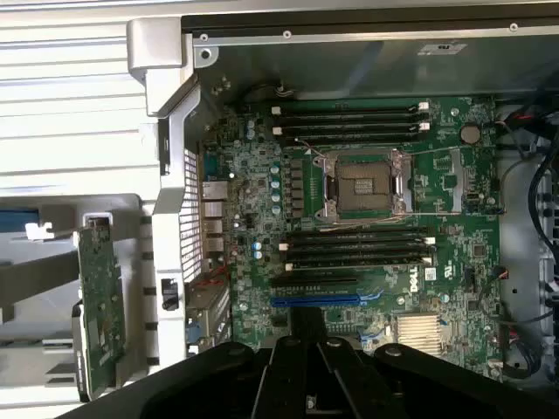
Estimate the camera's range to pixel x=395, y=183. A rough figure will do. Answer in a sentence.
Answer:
Pixel x=395, y=183 appears at a camera distance of 35cm.
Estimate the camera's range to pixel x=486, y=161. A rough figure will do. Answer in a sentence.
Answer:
Pixel x=486, y=161 appears at a camera distance of 35cm.
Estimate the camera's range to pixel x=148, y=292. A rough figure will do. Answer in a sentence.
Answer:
Pixel x=148, y=292 appears at a camera distance of 38cm.
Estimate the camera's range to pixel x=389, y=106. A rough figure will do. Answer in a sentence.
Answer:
Pixel x=389, y=106 appears at a camera distance of 35cm.
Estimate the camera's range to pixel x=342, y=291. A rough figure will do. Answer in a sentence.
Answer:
Pixel x=342, y=291 appears at a camera distance of 36cm.
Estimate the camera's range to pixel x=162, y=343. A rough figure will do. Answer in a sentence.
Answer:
Pixel x=162, y=343 appears at a camera distance of 21cm.
